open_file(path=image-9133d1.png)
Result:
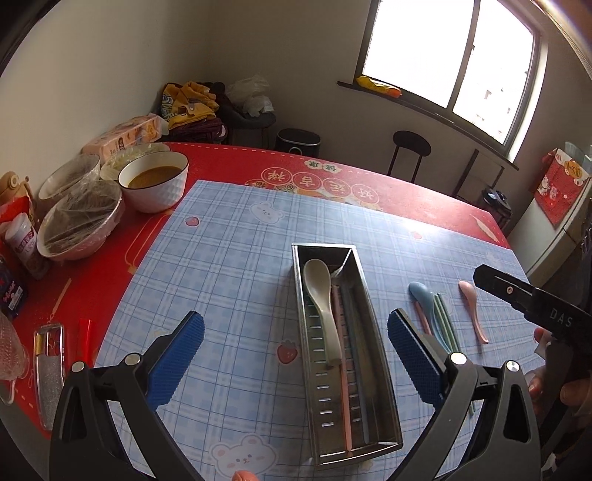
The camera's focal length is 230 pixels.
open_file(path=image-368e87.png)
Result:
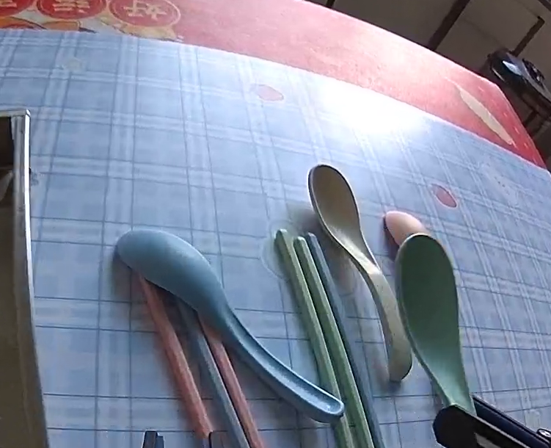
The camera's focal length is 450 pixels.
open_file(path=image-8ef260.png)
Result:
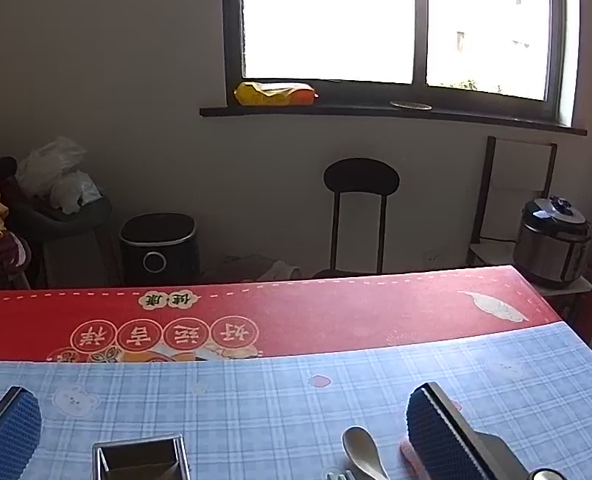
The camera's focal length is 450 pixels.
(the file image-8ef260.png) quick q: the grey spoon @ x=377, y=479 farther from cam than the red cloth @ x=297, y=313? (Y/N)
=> N
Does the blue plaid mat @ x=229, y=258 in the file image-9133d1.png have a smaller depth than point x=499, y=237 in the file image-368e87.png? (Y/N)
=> Y
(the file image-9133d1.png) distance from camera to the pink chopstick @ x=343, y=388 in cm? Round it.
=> 22
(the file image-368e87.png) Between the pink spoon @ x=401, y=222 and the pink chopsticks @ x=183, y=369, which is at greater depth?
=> pink spoon
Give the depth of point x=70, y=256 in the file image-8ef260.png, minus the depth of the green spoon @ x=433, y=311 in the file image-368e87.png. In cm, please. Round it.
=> 117
